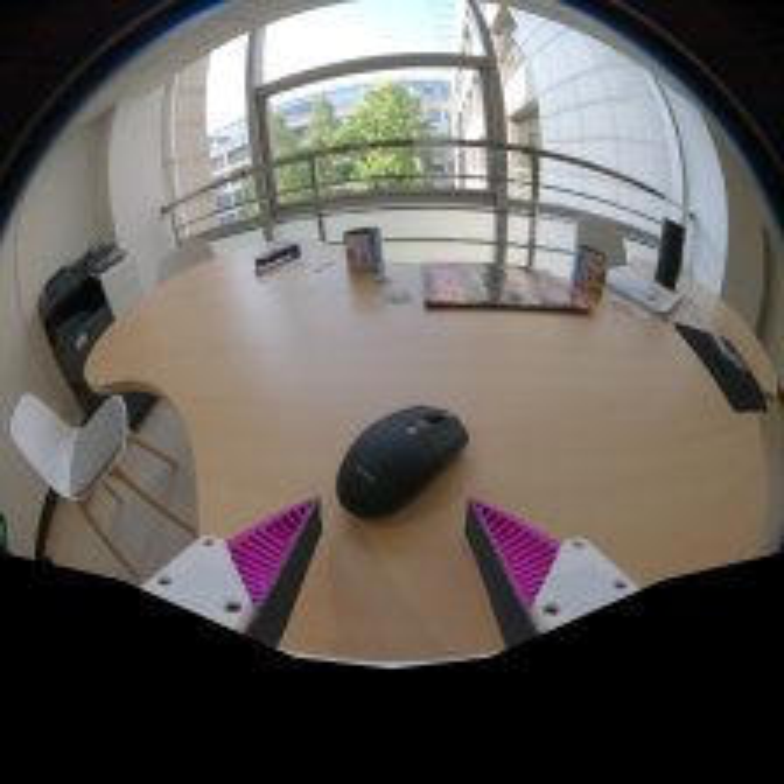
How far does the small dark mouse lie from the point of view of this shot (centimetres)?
about 20.4 centimetres
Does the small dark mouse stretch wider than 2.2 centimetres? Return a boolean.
true
